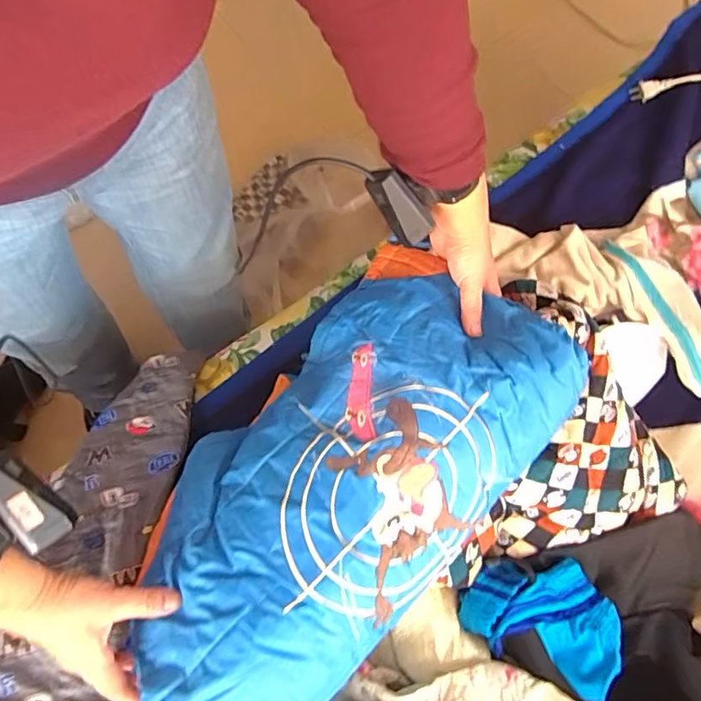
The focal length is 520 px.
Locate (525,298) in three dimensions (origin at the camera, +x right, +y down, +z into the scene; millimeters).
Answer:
(214, -62, 632)

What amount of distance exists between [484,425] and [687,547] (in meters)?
0.31

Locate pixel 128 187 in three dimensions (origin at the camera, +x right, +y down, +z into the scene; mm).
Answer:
(-240, -176, 591)

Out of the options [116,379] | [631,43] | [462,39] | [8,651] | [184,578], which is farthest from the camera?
[631,43]

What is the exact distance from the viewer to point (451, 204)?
19.09 inches

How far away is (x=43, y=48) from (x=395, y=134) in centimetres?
26.6

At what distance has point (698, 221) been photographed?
0.72m

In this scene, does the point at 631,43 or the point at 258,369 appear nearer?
the point at 258,369

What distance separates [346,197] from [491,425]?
0.70m

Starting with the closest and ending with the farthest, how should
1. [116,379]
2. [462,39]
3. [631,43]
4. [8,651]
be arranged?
[462,39], [8,651], [116,379], [631,43]

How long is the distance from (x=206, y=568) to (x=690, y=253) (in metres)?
0.72

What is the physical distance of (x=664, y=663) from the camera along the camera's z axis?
0.50 metres

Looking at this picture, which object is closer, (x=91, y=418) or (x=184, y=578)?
(x=184, y=578)

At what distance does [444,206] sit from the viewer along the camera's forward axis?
0.49m

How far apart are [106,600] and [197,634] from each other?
0.07 m

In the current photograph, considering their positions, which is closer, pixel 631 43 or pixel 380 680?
pixel 380 680

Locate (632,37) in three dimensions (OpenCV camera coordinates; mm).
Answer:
(905, -997, 1688)

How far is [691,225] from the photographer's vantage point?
0.72 meters

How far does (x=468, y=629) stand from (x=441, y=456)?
8.67 inches

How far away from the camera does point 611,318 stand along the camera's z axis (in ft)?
2.18

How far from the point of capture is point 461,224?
0.50m

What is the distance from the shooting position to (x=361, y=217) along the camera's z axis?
47.53 inches

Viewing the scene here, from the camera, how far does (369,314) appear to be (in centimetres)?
52.7
